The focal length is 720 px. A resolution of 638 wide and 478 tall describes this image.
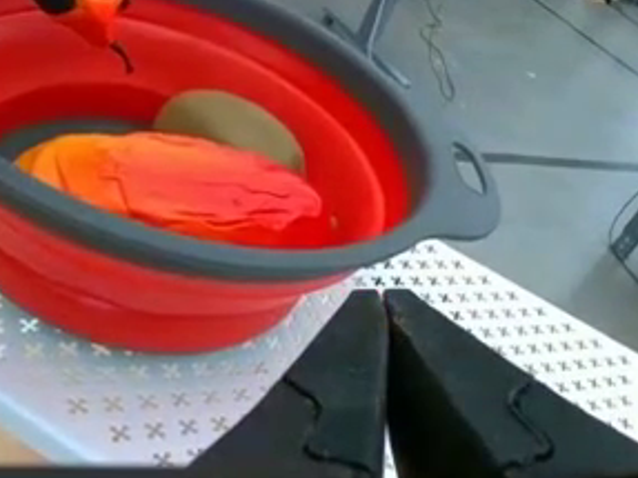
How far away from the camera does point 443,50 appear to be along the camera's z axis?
12.683 feet

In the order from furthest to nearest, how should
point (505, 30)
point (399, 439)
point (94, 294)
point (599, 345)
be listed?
point (505, 30) → point (599, 345) → point (94, 294) → point (399, 439)

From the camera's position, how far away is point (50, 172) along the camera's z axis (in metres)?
0.228

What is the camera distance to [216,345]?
256 millimetres

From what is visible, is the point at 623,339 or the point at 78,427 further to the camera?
the point at 623,339

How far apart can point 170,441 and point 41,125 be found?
15.7 centimetres

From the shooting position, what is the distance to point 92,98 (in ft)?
1.053

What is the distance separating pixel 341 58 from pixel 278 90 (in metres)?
0.033

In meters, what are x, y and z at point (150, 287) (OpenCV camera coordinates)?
(-0.048, 0.014, 0.202)

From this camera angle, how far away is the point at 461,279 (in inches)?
14.56

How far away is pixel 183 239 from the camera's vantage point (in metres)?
0.179

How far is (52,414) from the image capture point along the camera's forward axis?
0.221 metres

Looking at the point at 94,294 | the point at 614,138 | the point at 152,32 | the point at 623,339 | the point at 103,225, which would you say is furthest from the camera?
the point at 614,138

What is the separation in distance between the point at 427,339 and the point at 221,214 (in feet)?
0.526

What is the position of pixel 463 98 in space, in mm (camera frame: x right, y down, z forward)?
(697, -681, 3442)

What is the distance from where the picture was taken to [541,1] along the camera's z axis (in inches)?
212.31

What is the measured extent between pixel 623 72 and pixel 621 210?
222.2 centimetres

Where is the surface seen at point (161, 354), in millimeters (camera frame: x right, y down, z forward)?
(-55, 40, 252)

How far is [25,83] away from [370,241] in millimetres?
170

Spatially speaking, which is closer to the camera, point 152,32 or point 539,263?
point 152,32

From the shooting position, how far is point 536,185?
118.41 inches

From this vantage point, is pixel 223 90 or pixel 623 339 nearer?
pixel 223 90
